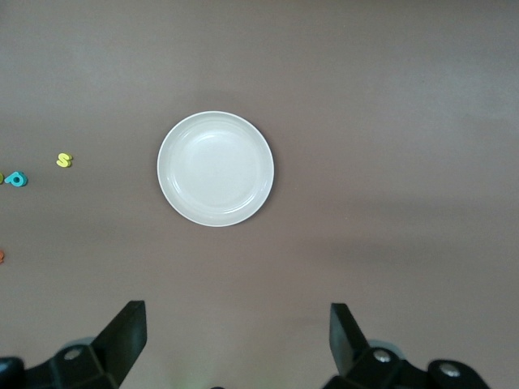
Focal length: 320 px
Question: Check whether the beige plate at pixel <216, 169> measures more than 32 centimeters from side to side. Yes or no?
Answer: no

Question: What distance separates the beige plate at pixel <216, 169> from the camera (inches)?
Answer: 21.8

